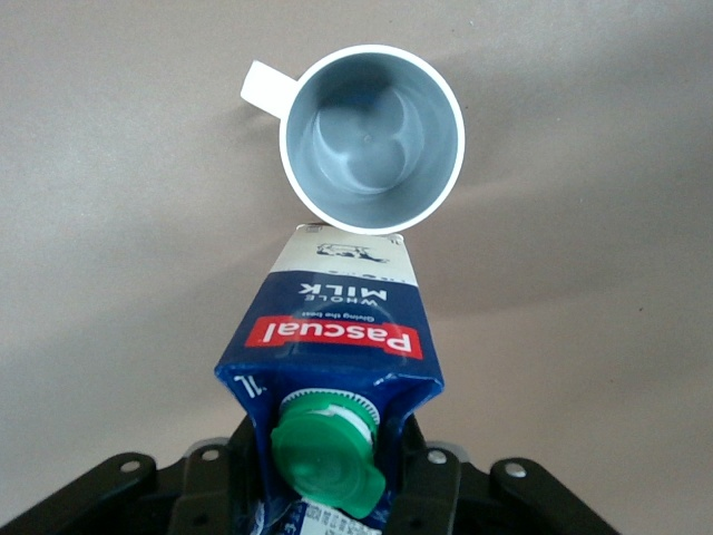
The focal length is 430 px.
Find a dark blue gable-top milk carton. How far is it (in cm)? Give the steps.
Position in the image: (328, 362)
Edges: (239, 402), (435, 353)
Apparent size = sqrt((435 - 239)^2 + (402 - 353)^2) = 202 px
Real size ≈ 6.1 cm
Distance from the camera = focal length * real size / apparent size = 430 * 6.1 / 202 = 13.0 cm
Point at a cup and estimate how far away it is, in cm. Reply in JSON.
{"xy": [372, 133], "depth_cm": 28.0}
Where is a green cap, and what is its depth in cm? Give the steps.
Position in the image: (325, 431)
Edges: (314, 500), (352, 394)
Apparent size = sqrt((352 - 314)^2 + (500 - 394)^2) = 113 px
Real size ≈ 3.3 cm
Distance from the camera = focal length * real size / apparent size = 430 * 3.3 / 113 = 12.6 cm
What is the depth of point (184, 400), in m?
0.350
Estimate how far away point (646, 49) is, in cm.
26.5
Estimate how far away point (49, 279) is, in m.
0.315
